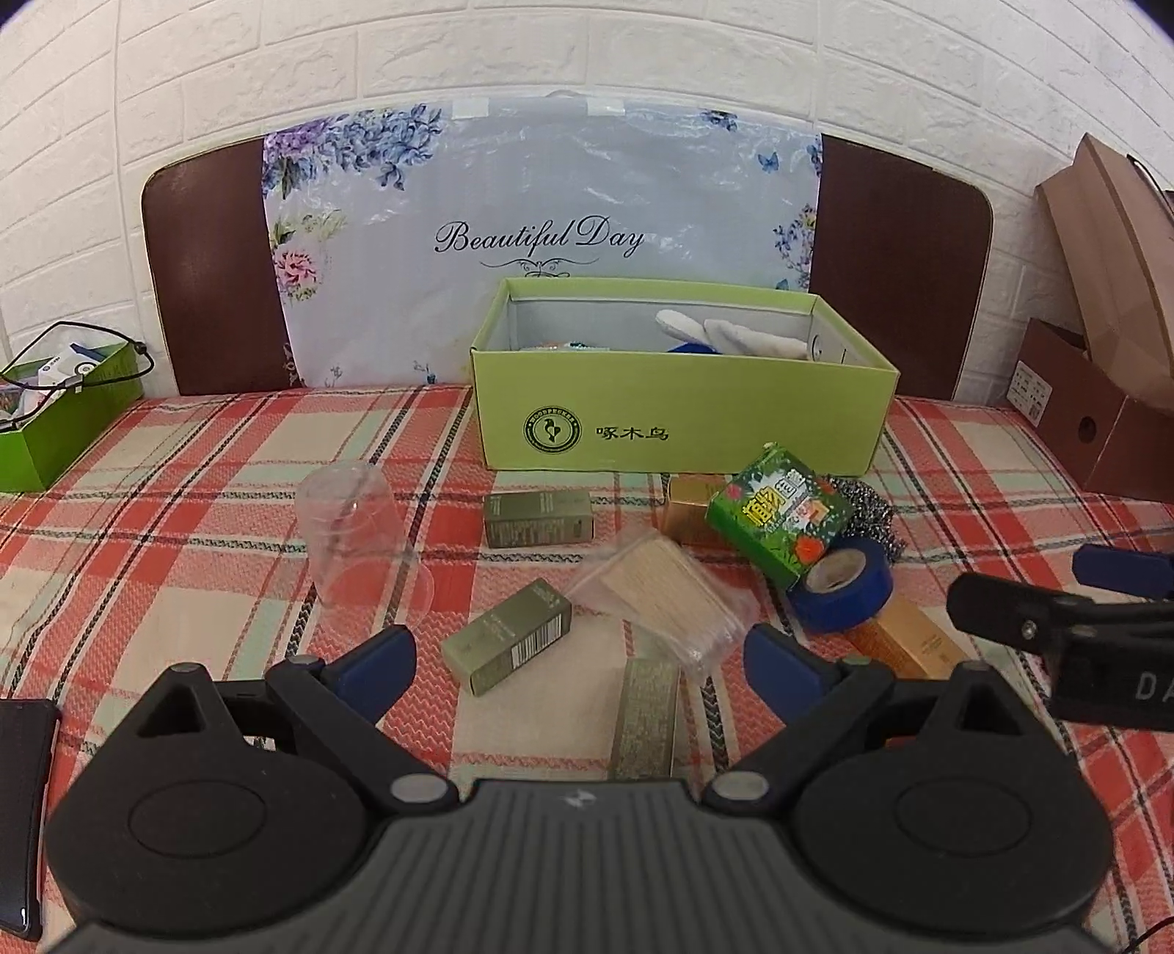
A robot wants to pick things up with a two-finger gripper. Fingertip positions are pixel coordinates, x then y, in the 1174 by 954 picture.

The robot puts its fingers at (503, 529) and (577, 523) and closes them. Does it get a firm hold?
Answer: No

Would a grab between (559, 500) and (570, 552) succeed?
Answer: Yes

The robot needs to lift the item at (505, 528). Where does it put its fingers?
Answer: [[471, 526], [608, 525]]

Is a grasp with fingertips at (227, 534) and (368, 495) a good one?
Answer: No

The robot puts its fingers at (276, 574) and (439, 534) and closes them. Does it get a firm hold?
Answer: Yes

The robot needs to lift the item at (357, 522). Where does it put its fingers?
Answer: [[281, 582], [417, 495]]

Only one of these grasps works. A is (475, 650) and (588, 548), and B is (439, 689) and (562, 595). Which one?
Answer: B

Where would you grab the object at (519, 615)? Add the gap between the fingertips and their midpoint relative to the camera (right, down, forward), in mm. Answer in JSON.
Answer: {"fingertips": [[478, 607], [552, 675]], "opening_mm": 55, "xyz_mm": [-31, 68, 252]}

